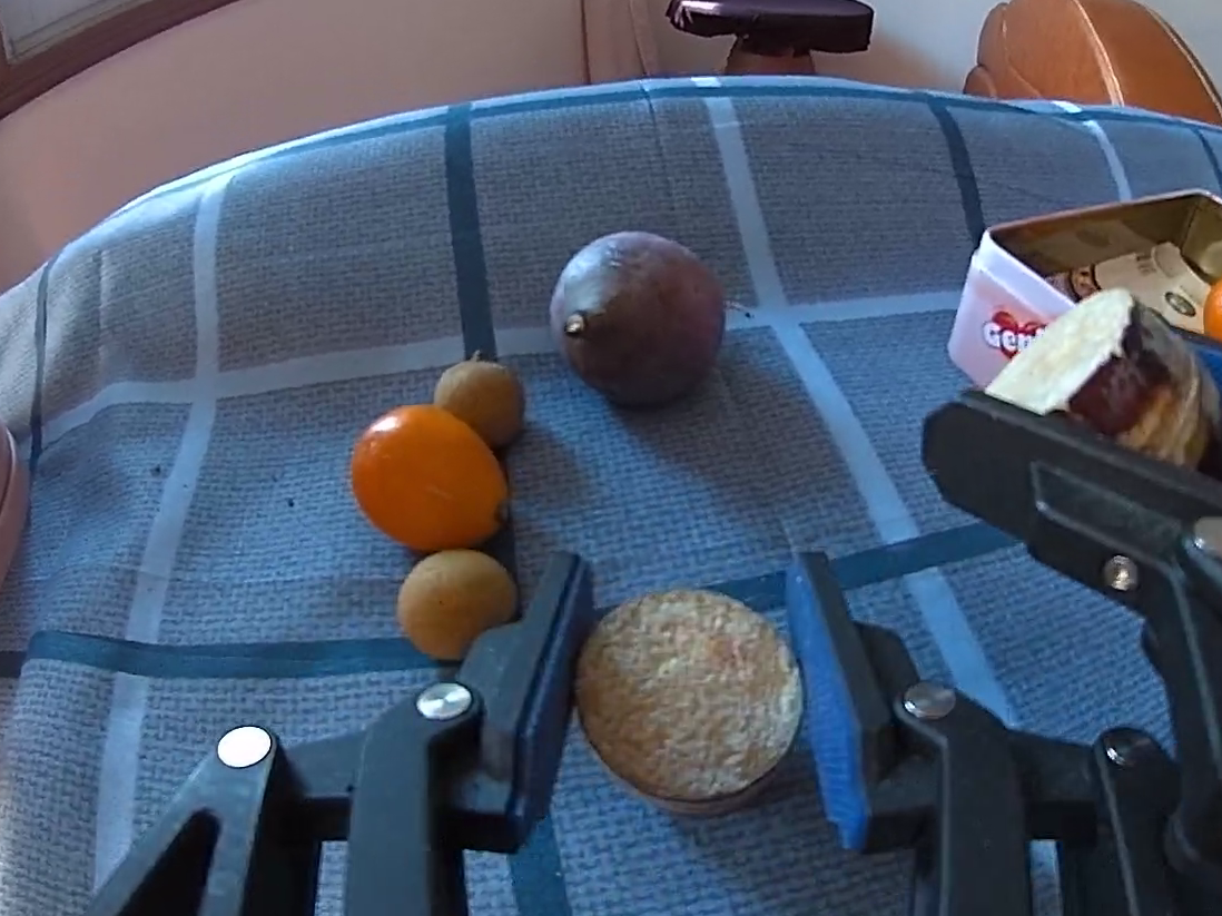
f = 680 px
(1) Please work out how wide the purple round fruit at <636, 305> is. In cm, please. Tell me briefly.
Solution: I'd say 5.1 centimeters.
(2) How far away from the viewer does the stool at <777, 23> sit? In cm, please. Tell me briefly.
Solution: 163.3 centimeters.
(3) Give the depth of the purple round fruit at <636, 305> relative to the camera. In cm, please. Tell me briefly.
Solution: It's about 18.1 centimeters away.
